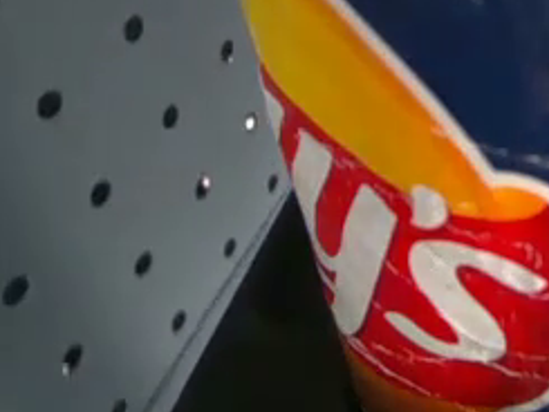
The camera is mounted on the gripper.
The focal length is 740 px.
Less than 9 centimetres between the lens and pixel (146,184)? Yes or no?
No.
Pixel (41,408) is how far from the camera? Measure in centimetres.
I'd say 15.0 centimetres.
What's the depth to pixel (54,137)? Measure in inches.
5.2 inches or so.
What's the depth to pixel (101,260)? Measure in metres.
I'd estimate 0.153 metres.
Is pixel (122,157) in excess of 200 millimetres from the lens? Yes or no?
No.
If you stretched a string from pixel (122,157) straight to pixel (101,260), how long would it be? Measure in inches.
Around 0.8 inches.
